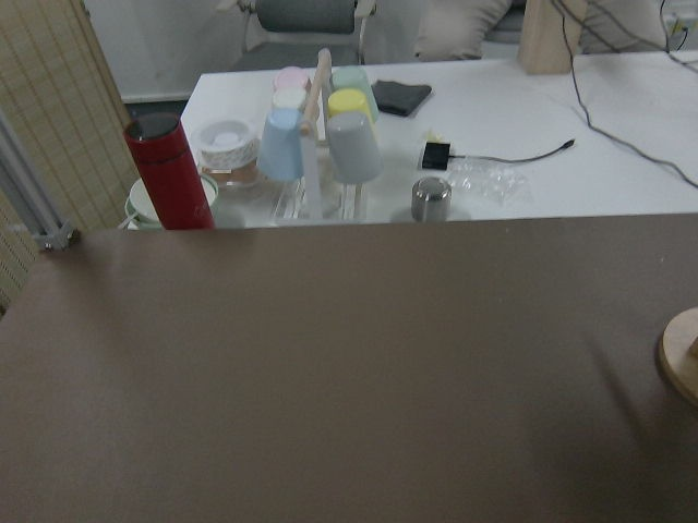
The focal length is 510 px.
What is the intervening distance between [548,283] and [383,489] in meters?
0.272

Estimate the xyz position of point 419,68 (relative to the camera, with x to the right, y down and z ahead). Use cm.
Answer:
(15.9, -44.9, 115.8)

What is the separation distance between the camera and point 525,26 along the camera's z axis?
42.90 inches

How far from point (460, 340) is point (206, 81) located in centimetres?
98.7

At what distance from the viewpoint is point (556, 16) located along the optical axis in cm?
100.6

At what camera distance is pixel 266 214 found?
792mm

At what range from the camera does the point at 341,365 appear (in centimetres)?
45.8

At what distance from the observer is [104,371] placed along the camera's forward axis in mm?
463

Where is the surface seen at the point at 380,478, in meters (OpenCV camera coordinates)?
(0.023, 0.162, 0.384)

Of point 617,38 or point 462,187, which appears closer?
point 462,187

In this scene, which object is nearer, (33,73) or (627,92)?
(627,92)

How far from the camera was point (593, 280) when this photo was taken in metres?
0.521

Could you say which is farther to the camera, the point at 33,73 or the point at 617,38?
the point at 617,38

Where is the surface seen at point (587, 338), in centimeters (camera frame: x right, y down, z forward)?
(22.0, 6.8, 46.9)

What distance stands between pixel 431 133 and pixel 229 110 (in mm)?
442

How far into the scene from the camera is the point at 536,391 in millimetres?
432

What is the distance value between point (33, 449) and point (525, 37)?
1.132 meters

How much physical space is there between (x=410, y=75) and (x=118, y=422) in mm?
957

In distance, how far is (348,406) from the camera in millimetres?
427

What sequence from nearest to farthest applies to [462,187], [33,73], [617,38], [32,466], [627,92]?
1. [32,466]
2. [462,187]
3. [627,92]
4. [33,73]
5. [617,38]

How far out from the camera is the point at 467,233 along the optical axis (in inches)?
22.83

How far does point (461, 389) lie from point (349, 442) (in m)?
0.107

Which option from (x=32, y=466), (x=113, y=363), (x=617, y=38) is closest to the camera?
(x=32, y=466)
